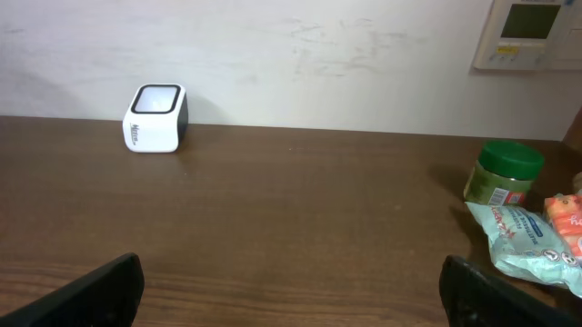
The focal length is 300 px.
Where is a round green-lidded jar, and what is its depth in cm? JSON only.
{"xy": [510, 163], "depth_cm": 34.9}
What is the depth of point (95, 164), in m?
0.47
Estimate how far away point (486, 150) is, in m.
0.38
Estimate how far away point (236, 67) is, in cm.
57.7
